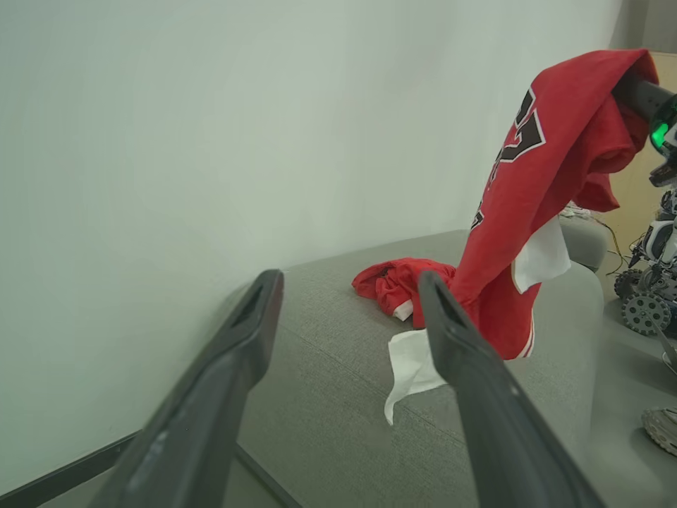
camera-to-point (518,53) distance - 118.3 cm
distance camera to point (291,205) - 68.0 cm
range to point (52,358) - 44.7 cm
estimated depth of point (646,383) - 101.8 cm
